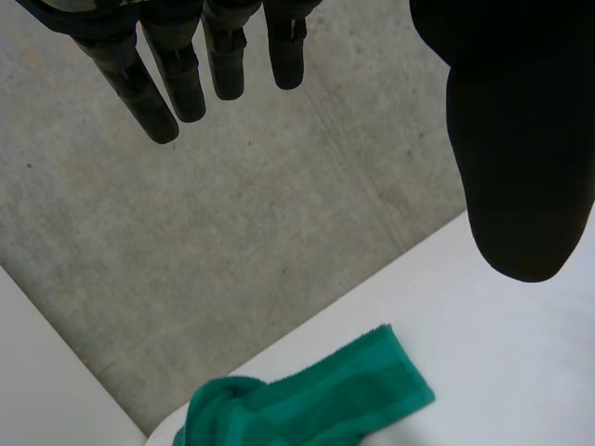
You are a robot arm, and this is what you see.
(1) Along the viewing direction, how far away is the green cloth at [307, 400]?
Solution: 412 mm
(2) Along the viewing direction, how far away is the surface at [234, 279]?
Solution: 630 mm
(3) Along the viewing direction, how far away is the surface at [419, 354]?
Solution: 400 mm
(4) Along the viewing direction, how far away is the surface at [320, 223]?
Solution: 645 mm
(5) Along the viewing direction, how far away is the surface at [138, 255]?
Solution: 600 mm
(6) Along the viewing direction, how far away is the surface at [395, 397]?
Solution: 354 mm
